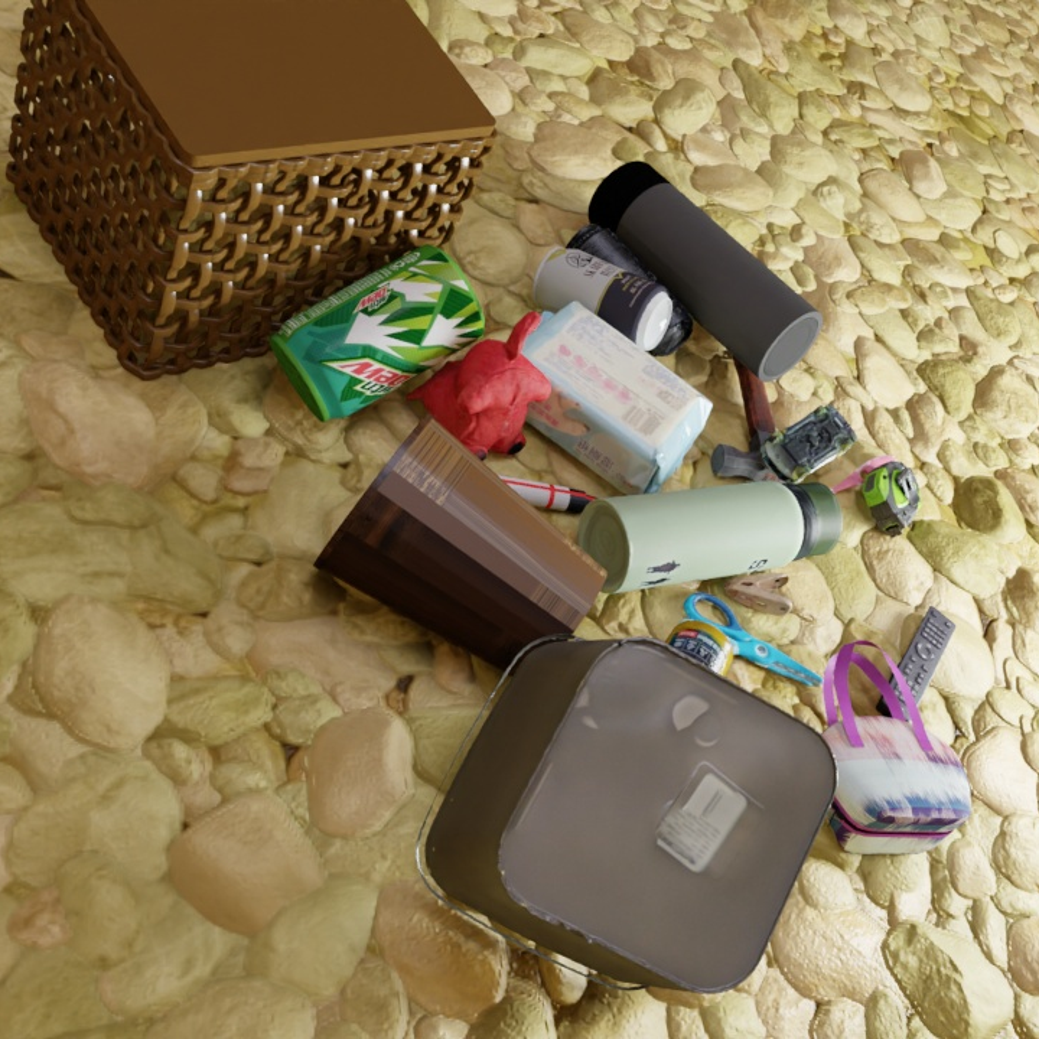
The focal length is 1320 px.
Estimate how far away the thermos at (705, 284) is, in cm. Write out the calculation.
Edges: (604, 177), (801, 359)
Physical span parallel to the image plane ≈ 25.3 cm
Span in the image = √((801 - 604)² + (359 - 177)²) = 268 px
Depth = focal length · physical span / span in the image = 1320 · 25.3 / 268 = 124.6 cm
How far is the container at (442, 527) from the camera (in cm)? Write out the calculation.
Edges: (372, 480), (572, 634)
Physical span parallel to the image plane ≈ 17.9 cm
Span in the image = √((572 - 372)² + (634 - 480)²) = 252 px
Depth = focal length · physical span / span in the image = 1320 · 17.9 / 252 = 93.8 cm
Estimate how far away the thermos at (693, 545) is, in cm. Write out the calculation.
Edges: (580, 548), (841, 512)
Physical span parallel to the image plane ≈ 21.8 cm
Span in the image = √((841 - 580)² + (548 - 512)²) = 263 px
Depth = focal length · physical span / span in the image = 1320 · 21.8 / 263 = 109.4 cm
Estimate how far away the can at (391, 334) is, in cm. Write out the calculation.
Edges: (291, 384), (469, 282)
Physical span parallel to the image plane ≈ 15.7 cm
Span in the image = √((469 - 291)² + (384 - 282)²) = 205 px
Depth = focal length · physical span / span in the image = 1320 · 15.7 / 205 = 101.1 cm
